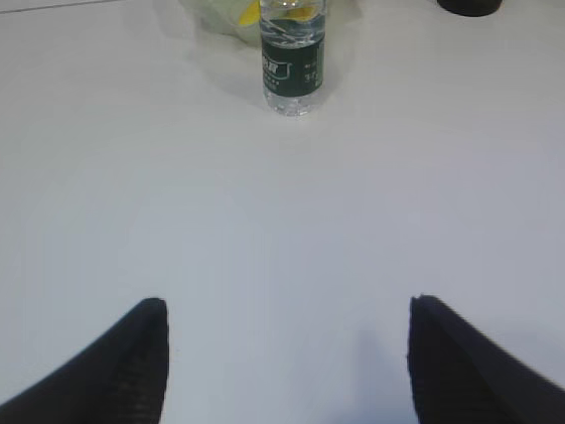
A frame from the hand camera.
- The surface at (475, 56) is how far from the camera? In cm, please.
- That's 55.5 cm.
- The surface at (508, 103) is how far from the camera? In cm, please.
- That's 50.8 cm.
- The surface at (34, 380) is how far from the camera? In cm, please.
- That's 34.3 cm.
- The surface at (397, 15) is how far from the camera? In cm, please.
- That's 60.6 cm.
